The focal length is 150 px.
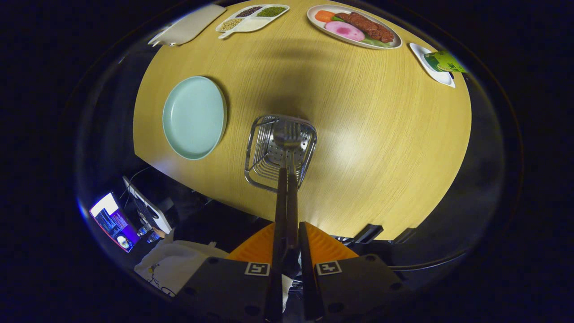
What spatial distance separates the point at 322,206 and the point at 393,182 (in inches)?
6.63

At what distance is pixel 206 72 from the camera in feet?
0.701

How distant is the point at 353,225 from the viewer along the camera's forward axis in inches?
12.59

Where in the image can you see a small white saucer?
(443, 78)

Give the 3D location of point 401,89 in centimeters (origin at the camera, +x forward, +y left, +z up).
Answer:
(17.8, -21.0, 17.0)

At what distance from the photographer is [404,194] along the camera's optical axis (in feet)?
0.863

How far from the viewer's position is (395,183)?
257mm

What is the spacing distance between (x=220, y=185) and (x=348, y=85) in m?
0.363

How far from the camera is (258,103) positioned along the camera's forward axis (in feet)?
0.776

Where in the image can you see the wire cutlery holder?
(255,152)

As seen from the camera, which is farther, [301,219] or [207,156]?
[301,219]

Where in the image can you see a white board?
(188, 24)

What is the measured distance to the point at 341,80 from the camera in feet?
0.652

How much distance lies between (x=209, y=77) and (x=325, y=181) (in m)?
0.353

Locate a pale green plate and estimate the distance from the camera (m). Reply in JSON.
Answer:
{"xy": [194, 116], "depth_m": 0.255}

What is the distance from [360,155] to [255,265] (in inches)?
9.95

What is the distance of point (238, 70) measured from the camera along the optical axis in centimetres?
21.1

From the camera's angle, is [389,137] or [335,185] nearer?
[389,137]

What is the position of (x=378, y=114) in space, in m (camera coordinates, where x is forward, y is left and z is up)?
(0.211, -0.155, 0.107)

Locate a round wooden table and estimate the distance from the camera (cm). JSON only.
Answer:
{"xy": [367, 134], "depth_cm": 23.0}

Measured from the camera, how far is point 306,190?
295 millimetres

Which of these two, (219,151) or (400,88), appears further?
(219,151)
